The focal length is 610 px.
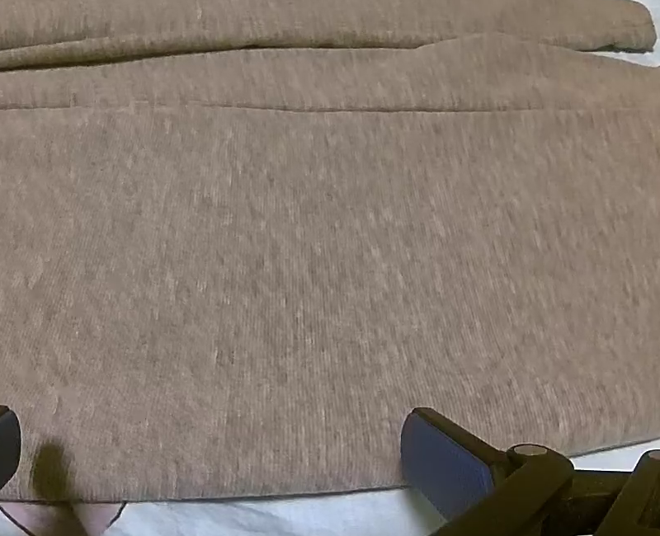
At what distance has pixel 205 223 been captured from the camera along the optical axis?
0.233 metres

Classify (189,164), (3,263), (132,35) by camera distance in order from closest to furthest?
1. (3,263)
2. (189,164)
3. (132,35)

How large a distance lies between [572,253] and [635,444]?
0.283 ft

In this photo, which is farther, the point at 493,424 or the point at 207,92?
the point at 207,92

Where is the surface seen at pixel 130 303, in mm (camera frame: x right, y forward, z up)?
(-67, 202, -12)

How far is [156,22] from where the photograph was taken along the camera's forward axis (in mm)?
325

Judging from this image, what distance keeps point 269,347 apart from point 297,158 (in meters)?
0.098

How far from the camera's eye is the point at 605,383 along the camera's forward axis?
0.210 m

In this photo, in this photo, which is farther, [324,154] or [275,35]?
[275,35]

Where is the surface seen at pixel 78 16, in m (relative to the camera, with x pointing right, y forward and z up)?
(-0.140, 0.316, 0.148)

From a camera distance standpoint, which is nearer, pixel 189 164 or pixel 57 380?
pixel 57 380

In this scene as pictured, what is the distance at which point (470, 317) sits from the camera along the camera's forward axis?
0.221m

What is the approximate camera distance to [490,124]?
297 mm

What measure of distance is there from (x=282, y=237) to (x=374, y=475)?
9.9 cm

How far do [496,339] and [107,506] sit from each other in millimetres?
141

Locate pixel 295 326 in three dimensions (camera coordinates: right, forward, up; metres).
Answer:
(-0.011, 0.208, -0.020)

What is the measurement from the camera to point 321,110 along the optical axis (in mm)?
294

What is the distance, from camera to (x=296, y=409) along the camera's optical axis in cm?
18.6

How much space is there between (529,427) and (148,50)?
262 millimetres

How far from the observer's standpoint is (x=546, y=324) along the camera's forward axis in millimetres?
224

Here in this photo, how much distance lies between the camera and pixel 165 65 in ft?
0.985

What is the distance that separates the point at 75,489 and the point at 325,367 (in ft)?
0.284

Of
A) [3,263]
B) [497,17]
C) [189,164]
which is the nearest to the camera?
[3,263]
